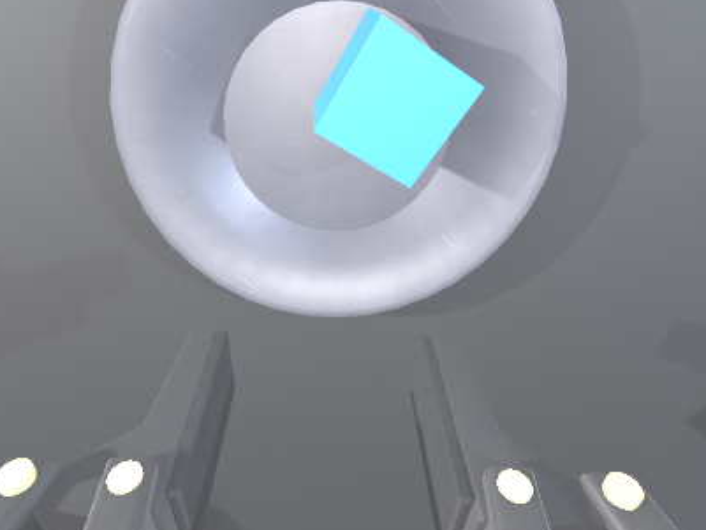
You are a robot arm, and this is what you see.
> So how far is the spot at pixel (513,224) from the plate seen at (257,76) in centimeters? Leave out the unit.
10.2
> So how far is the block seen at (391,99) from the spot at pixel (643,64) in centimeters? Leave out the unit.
9.8
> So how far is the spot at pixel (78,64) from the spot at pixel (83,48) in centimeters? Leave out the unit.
0.6
